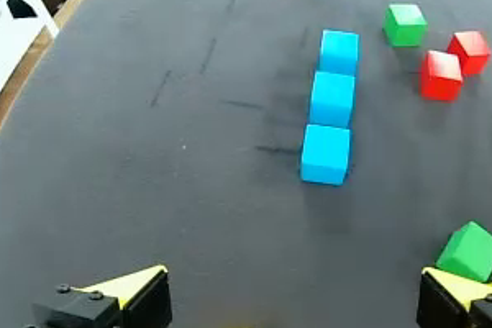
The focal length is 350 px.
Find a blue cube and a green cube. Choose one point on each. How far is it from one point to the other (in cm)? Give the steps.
Blue cube: pixel (327, 146), depth ≈ 22.9 cm
Green cube: pixel (405, 23), depth ≈ 28.9 cm
Difference in the image plane ≈ 13.8 cm
Depth difference = 28.9 - 22.9 = 6.0 cm
Total distance = sqrt(difference in the image plane^2 + depth difference^2) = sqrt(13.8^2 + 6.0^2) = 15.0 cm
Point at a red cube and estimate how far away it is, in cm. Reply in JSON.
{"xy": [443, 81], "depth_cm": 26.2}
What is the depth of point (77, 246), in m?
0.22
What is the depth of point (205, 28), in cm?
32.5
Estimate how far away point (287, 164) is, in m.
0.26
